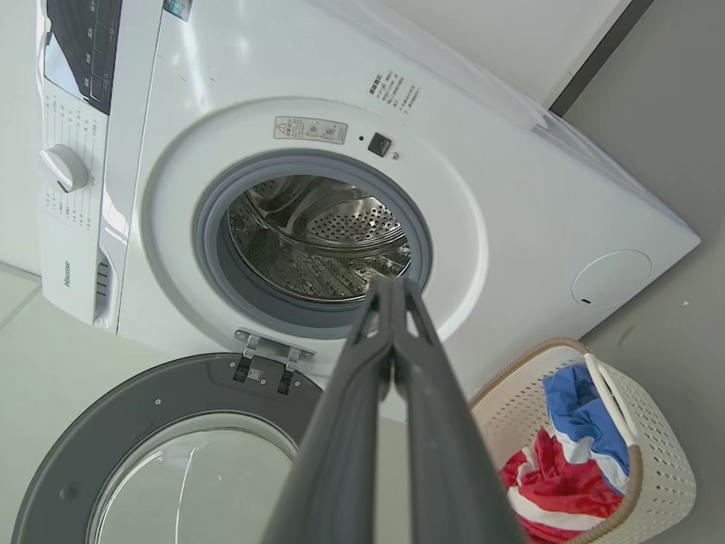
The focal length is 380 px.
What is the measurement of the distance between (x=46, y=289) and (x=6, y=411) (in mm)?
807

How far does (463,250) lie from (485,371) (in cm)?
26.8

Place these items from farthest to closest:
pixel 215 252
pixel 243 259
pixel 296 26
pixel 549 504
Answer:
pixel 243 259 > pixel 215 252 > pixel 549 504 > pixel 296 26

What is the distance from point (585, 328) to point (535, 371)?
118 millimetres

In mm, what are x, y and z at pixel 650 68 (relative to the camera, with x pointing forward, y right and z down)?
(706, 584, -414)

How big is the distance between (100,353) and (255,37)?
1339 millimetres

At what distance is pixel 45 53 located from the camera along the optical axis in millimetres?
393

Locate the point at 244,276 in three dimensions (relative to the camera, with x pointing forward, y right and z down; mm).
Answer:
(632, -194, 7)

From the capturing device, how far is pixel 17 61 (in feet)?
3.004

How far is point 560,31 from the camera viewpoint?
2.658 feet

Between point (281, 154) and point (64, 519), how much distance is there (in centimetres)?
53.4

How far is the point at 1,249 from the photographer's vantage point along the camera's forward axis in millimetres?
1329

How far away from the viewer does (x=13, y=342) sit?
4.041 ft

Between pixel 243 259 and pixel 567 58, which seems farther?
pixel 567 58

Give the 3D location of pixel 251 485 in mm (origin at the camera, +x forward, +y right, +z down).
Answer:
(574, -168, 322)

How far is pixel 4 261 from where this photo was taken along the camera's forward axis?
1.363 metres

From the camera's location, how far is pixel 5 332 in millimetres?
1240

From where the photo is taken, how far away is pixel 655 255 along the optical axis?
0.493m

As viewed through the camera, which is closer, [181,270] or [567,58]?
[181,270]

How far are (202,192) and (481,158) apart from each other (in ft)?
1.136

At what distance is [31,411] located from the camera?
1138 mm

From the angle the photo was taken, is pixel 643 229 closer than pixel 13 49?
Yes

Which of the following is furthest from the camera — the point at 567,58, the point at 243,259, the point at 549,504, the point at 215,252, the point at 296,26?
the point at 567,58
